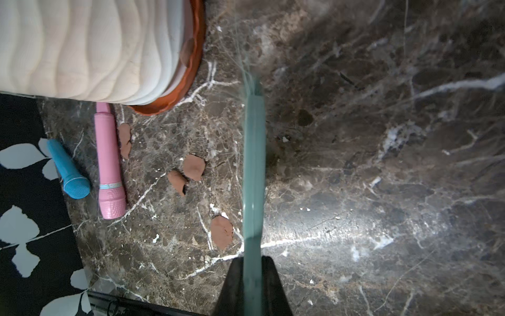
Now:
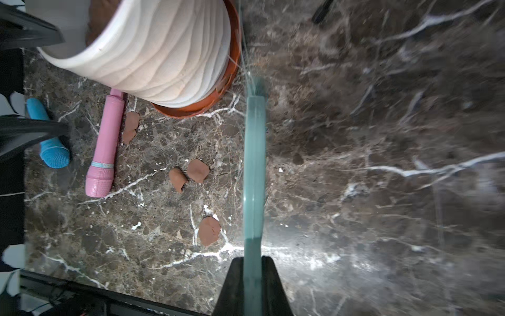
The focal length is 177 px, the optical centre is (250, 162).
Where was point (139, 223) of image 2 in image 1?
[157, 236]
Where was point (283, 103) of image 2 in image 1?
[269, 49]
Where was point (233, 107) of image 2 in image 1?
[212, 79]
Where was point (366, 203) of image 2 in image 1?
[423, 151]
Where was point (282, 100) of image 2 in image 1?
[266, 45]
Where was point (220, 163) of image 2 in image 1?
[214, 151]
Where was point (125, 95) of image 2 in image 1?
[111, 108]
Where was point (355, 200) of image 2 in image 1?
[403, 152]
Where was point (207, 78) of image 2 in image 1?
[166, 50]
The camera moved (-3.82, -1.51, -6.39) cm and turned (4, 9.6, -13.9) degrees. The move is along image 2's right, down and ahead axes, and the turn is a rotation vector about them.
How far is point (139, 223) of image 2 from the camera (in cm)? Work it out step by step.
Match in image 1: (157, 236)
Lens distortion: small, but non-square pixels can throw off triangulation
Estimated depth ~ 37.1 cm
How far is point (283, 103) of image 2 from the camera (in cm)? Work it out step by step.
Match in image 1: (269, 49)
Lens distortion: small, but non-square pixels can throw off triangulation
Estimated depth ~ 27.4 cm
